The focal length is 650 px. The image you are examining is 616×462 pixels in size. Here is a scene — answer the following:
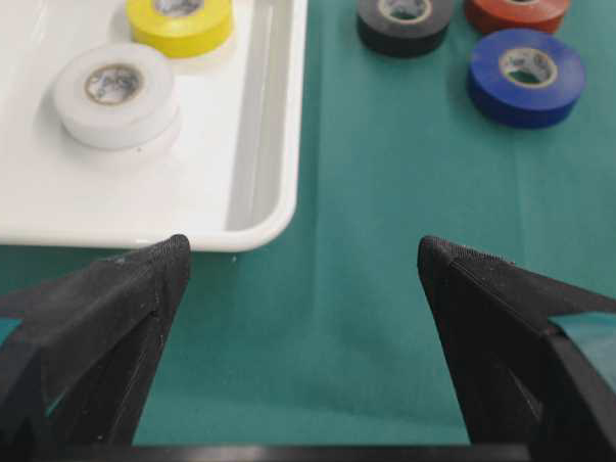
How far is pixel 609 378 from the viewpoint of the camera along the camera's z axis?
0.090 m

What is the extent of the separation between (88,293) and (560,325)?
0.257 ft

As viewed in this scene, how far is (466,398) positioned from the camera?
13.5 centimetres

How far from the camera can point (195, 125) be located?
0.421 meters

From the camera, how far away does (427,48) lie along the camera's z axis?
45.5 centimetres

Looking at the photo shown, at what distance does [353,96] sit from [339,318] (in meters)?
0.163

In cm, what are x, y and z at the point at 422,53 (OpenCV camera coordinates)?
(8.0, -12.4, 45.6)

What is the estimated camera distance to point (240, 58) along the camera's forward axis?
0.453m

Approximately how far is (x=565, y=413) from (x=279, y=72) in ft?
1.144

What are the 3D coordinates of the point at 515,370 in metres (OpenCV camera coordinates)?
(0.035, 0.024, 0.111)

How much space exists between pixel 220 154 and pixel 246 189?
3.2 centimetres

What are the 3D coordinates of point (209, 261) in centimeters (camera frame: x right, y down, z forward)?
(-5.6, 1.7, 36.9)

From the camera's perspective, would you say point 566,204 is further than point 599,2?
No

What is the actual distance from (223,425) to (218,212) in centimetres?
12.6

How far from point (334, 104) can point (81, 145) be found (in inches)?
6.55

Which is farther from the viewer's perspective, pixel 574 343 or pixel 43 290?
pixel 43 290

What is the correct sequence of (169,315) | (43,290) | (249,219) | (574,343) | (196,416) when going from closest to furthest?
(574,343) < (43,290) < (169,315) < (196,416) < (249,219)

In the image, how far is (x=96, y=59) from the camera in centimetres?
42.2

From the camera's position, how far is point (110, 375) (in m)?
0.132

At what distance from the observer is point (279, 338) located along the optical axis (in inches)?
13.58

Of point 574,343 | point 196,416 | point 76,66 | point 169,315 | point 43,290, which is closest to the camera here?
point 574,343

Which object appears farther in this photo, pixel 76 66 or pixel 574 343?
pixel 76 66

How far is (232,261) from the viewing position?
0.369 meters
